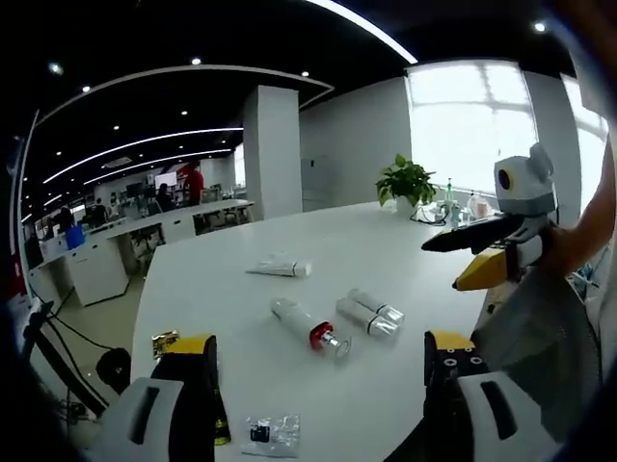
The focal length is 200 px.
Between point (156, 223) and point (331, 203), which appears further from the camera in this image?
point (331, 203)

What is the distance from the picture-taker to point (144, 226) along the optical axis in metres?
1.70

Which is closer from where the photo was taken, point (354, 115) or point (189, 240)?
point (189, 240)

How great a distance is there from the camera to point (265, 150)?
8.568ft

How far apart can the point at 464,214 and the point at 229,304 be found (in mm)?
1410

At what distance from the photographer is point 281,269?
0.52 metres

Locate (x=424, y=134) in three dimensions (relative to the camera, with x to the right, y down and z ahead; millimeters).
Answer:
(1384, -1428, 2110)

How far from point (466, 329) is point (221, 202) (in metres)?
3.32

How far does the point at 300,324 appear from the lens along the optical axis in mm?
294

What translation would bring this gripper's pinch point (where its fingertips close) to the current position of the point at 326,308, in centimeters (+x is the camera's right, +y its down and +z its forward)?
(1.8, 7.5, 25.8)

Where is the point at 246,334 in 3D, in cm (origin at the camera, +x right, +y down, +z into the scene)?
(-12.5, 15.8, 31.4)

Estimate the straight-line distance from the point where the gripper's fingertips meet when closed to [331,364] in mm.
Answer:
177

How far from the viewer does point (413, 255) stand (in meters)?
0.60

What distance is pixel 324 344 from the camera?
26.8 centimetres

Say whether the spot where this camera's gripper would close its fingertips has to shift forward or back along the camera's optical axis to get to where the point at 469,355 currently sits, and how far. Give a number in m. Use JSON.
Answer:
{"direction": "back", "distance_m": 0.058}

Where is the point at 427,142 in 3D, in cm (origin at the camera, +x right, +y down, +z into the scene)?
(140.8, -130.2, 212.0)

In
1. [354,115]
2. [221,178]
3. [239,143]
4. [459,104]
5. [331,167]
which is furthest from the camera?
[221,178]

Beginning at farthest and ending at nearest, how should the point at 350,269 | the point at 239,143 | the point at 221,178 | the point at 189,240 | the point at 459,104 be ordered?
the point at 221,178 > the point at 239,143 > the point at 459,104 > the point at 189,240 > the point at 350,269

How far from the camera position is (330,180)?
3468 millimetres

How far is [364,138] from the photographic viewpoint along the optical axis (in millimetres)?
2766

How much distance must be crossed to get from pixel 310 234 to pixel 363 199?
2411mm

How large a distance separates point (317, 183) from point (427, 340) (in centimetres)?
378.7

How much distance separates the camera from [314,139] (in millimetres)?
3504

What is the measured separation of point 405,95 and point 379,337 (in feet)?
9.99

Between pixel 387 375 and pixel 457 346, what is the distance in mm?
192

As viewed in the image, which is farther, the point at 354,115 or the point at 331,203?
the point at 331,203

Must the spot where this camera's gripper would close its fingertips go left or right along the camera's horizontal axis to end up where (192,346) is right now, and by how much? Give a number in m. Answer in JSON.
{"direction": "left", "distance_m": 0.064}
